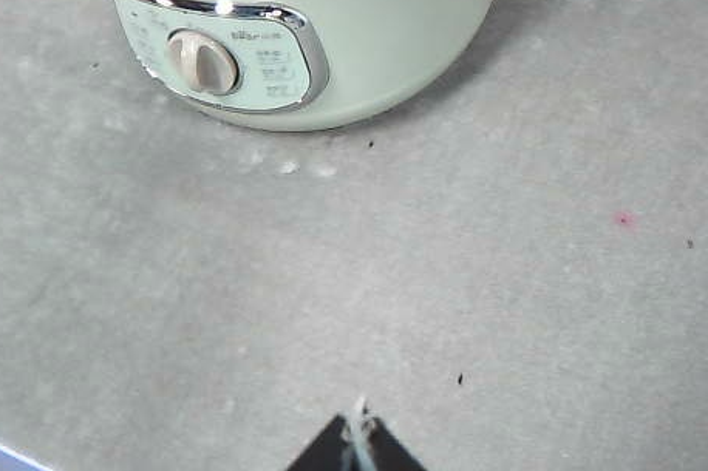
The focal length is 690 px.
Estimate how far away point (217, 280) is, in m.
0.41
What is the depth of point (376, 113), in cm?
42.7
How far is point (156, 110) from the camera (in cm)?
47.2
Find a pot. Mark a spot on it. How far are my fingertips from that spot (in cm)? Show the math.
Where the fingertips would meet: at (361, 430), depth ≈ 13.4 cm
Pot: at (320, 20), depth ≈ 35.1 cm
Ahead = object depth - fingertip depth = 35.1 - 13.4 = 21.7 cm
Right of the fingertips ≈ -2.0 cm
Down from the fingertips ≈ -16.4 cm
Total distance = √(ahead² + right² + down²) = √(21.7² + (-2.0)² + (-16.4)²) = 27.3 cm
